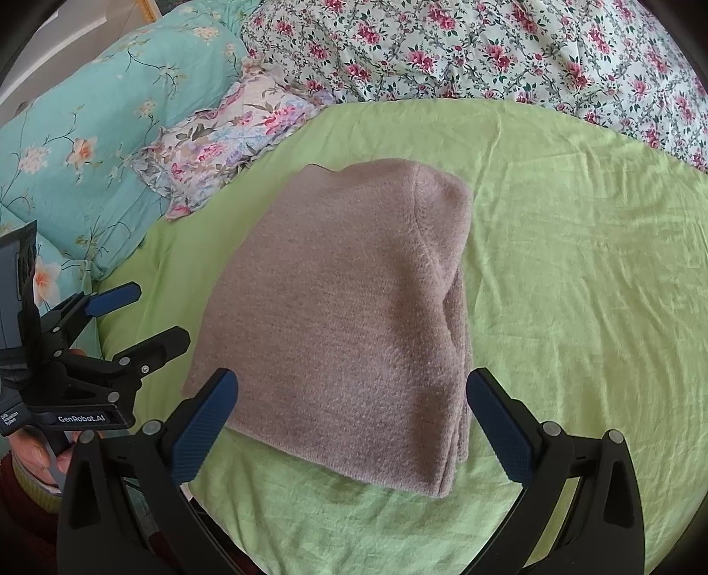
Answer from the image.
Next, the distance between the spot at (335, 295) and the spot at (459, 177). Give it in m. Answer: 0.234 meters
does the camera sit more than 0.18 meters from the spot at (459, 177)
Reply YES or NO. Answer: YES
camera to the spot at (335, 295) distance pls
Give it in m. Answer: 0.185 meters
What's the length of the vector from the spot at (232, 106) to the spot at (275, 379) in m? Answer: 0.609 meters
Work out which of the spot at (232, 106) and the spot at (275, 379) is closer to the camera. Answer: the spot at (275, 379)
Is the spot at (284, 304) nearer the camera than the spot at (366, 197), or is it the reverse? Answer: the spot at (284, 304)
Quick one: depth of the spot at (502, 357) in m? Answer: 0.176 meters
